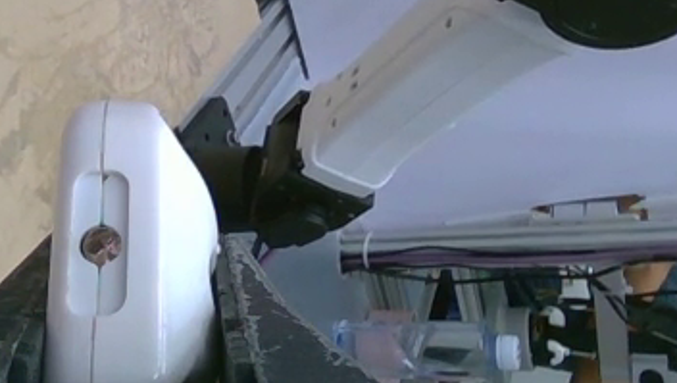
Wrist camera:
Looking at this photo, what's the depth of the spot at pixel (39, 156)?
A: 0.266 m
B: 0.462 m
B
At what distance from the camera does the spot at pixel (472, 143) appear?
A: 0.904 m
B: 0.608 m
A
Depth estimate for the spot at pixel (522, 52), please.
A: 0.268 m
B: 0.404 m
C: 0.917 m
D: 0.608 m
B
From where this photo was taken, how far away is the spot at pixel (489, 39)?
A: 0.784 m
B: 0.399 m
B
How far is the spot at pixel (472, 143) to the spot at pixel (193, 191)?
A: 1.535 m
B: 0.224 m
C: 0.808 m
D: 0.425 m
C
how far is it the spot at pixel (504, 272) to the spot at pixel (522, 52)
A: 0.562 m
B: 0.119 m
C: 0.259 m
A
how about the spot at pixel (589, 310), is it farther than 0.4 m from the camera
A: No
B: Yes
B
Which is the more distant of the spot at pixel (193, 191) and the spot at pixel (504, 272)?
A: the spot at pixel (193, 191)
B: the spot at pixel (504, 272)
B
